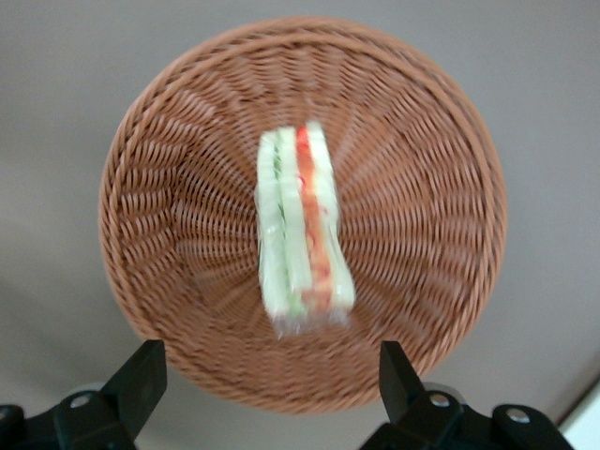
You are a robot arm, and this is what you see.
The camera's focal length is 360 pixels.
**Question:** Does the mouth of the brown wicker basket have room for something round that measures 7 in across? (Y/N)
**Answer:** Y

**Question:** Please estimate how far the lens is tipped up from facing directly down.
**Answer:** 13°

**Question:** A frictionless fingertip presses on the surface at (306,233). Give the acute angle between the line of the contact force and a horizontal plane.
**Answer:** 37°

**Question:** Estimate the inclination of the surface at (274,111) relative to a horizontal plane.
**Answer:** 5°

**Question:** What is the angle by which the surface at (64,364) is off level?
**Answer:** 0°

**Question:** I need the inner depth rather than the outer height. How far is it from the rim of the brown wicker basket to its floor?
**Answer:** 2 in

